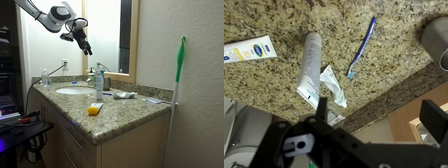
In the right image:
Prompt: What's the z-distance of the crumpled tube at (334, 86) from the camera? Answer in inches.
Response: about 19.7in

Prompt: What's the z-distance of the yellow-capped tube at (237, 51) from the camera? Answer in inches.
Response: about 16.1in

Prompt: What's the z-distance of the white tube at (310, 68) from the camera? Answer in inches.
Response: about 12.3in

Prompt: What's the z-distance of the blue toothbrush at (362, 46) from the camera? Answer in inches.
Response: about 16.8in

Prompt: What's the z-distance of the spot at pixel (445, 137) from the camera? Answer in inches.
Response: about 3.5in

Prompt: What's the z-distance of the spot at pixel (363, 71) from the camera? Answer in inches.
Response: about 19.6in

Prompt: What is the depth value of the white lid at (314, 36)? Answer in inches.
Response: about 15.1in

